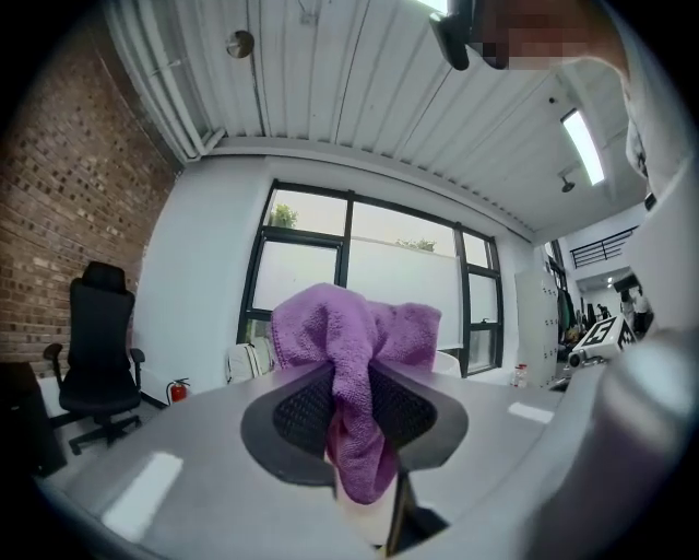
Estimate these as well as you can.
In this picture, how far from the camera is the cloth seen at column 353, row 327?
0.10 m

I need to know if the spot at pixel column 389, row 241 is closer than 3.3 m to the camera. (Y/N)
Y

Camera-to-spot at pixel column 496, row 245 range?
2.30 m

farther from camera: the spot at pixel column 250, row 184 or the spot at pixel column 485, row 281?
the spot at pixel column 485, row 281

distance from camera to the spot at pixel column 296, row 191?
1.79 m

